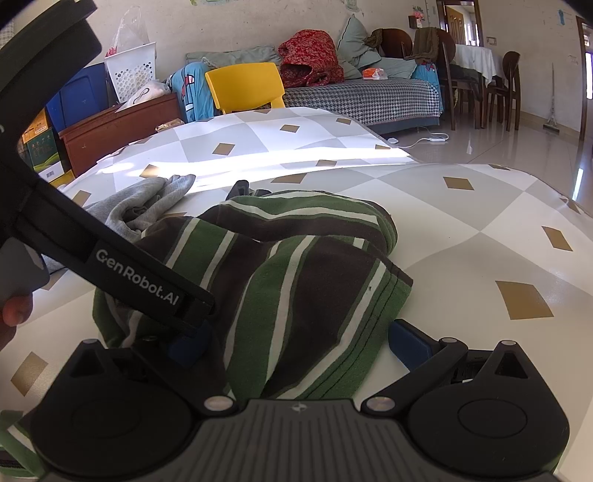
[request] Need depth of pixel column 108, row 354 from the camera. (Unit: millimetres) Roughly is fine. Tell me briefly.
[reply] It's 68 mm away.
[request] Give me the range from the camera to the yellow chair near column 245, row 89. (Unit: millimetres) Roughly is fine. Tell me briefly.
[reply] Depth: 808 mm.
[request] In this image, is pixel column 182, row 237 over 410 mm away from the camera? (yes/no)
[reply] No
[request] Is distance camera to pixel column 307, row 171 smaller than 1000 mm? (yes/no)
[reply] Yes
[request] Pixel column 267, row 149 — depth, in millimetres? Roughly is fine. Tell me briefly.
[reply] Depth: 635 mm.
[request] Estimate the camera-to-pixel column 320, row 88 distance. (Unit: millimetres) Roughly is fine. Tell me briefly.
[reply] Approximately 1068 mm.
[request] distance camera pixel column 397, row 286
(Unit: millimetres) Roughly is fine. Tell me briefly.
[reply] I'd say 159 mm.
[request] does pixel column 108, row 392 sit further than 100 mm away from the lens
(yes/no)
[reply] No
